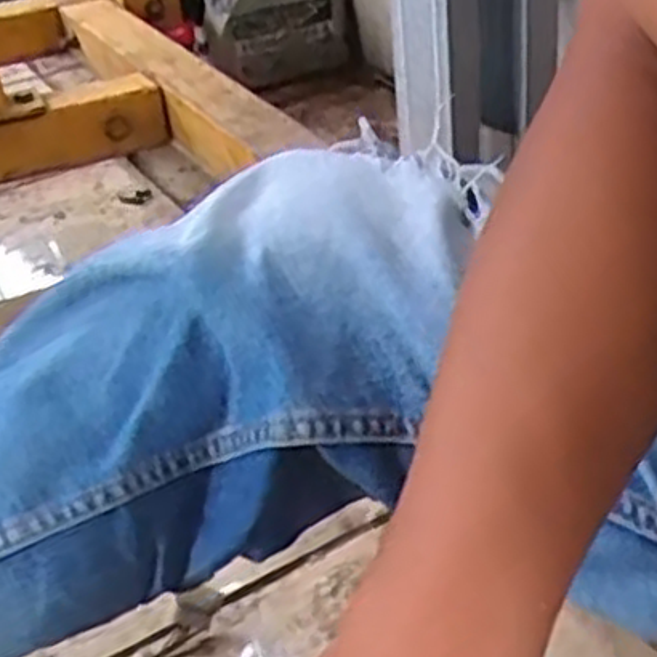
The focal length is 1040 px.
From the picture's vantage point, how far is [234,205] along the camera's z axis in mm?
470

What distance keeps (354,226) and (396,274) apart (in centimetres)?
3.1

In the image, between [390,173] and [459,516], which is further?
[390,173]

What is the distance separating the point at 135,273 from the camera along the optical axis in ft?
1.527

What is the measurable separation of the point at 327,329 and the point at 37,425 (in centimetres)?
13.2

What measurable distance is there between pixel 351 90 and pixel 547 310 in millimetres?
1335

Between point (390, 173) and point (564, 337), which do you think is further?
point (390, 173)

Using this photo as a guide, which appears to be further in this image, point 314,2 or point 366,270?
point 314,2

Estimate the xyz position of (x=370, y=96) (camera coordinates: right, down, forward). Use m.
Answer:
(0.064, -0.351, 1.554)

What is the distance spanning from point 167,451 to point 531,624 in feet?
0.713

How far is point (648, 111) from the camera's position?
317 mm

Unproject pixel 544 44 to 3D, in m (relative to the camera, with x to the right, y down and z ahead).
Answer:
(0.180, -0.237, 0.849)

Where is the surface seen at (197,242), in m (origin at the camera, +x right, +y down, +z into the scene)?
(-0.056, -0.037, 0.449)

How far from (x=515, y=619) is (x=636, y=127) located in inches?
5.97

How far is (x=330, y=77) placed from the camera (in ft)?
5.252

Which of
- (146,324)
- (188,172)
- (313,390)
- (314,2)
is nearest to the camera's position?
(313,390)

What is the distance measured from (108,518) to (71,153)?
833 millimetres

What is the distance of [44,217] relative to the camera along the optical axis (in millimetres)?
1353

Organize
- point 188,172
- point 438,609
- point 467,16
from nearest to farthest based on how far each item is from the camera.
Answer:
point 438,609 < point 467,16 < point 188,172

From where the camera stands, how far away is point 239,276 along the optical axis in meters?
0.442

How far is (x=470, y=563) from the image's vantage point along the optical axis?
0.909ft

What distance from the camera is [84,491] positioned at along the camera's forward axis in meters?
0.442

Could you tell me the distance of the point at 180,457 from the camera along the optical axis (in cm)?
45.3
